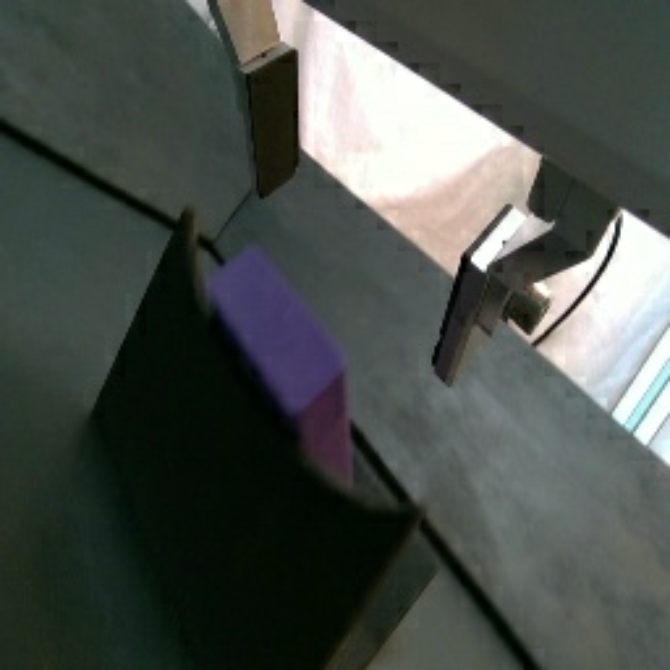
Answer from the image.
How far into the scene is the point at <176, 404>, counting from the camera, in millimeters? 143
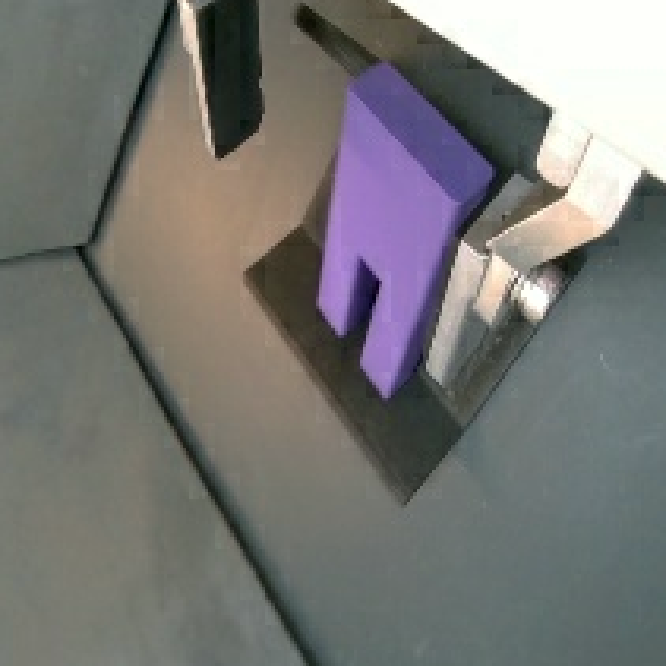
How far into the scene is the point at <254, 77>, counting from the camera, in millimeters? 153
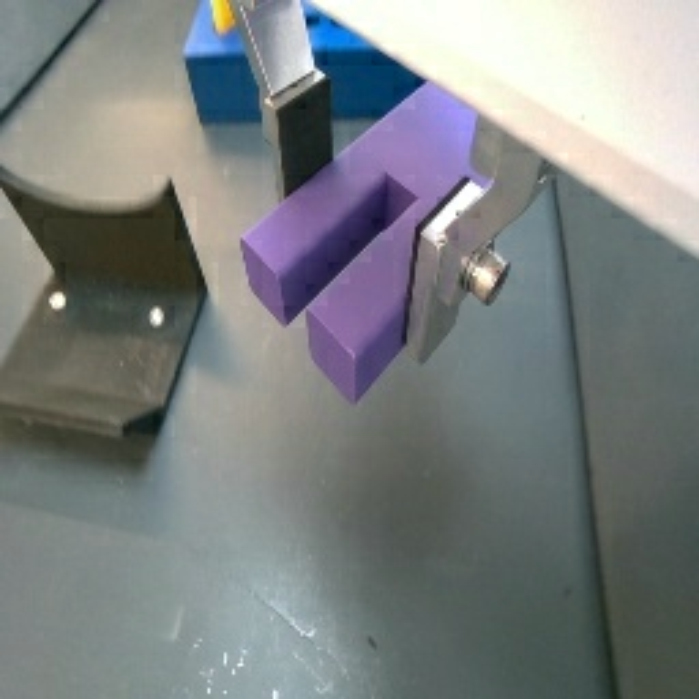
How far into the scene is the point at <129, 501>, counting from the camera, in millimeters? 242
